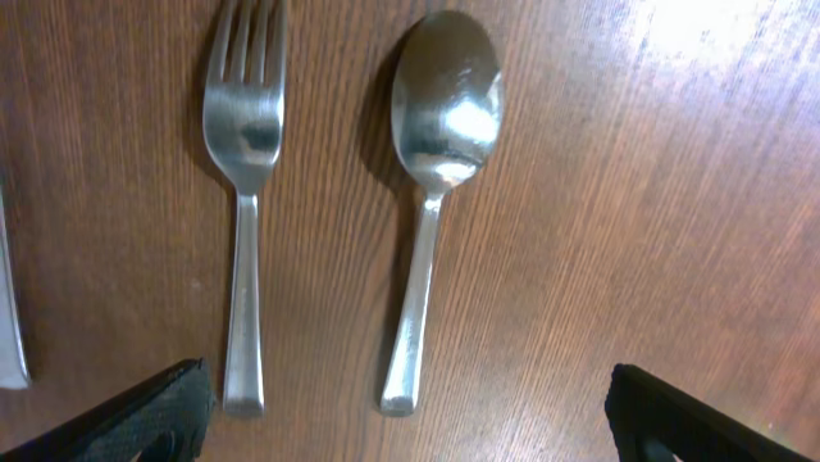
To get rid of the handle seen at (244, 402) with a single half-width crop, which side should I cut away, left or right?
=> left
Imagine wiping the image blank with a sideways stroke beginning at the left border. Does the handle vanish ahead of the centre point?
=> yes
